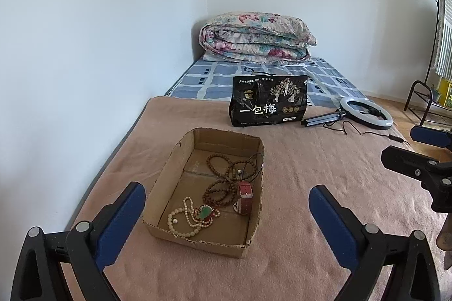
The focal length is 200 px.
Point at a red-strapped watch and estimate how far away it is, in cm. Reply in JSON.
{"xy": [245, 198], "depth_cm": 30.8}
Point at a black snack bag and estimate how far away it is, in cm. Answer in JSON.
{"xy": [268, 105], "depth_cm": 57.1}
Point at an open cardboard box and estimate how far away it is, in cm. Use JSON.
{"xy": [172, 164], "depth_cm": 38.3}
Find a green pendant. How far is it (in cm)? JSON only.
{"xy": [205, 213], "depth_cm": 32.4}
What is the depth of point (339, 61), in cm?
155.5
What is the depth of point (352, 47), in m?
1.46
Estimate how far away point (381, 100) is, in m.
1.63
